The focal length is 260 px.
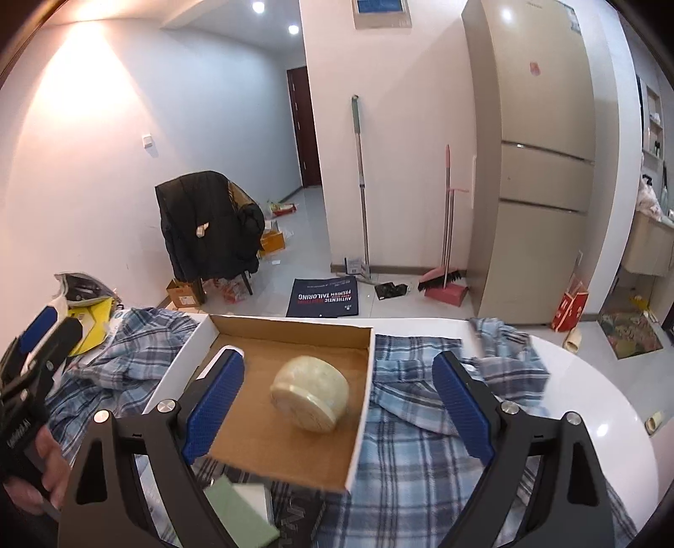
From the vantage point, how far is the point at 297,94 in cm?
337.9

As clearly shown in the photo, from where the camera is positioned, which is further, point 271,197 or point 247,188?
point 271,197

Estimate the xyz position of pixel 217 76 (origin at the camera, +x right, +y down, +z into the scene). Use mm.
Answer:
(-1247, -2157, 1863)

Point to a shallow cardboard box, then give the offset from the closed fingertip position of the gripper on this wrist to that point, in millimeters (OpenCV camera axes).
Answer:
(291, 333), offset (-58, 31, 198)

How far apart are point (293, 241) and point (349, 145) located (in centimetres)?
123.1

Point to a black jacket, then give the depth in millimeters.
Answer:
[211,228], 1297 millimeters

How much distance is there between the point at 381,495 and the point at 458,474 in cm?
7.5

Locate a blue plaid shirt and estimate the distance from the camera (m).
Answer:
(426,439), 0.215 m

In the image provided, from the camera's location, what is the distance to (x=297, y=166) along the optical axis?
13.444ft

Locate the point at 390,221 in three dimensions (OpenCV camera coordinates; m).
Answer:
(0.341, -0.377, 1.570)

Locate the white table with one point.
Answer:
(607, 405)

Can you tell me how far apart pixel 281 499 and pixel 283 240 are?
88.35 inches

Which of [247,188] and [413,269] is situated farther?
[247,188]

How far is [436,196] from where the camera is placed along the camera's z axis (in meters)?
1.403

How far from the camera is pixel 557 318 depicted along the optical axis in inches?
42.37

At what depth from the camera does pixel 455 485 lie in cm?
16.4

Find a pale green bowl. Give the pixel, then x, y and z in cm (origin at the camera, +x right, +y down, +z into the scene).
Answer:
[311, 392], at (-2.1, 9.5, 20.6)

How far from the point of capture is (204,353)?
32.9 centimetres

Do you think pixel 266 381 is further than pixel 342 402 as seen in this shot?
Yes

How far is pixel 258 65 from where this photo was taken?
2.495m

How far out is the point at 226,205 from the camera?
129.9 cm

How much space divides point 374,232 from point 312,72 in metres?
1.104
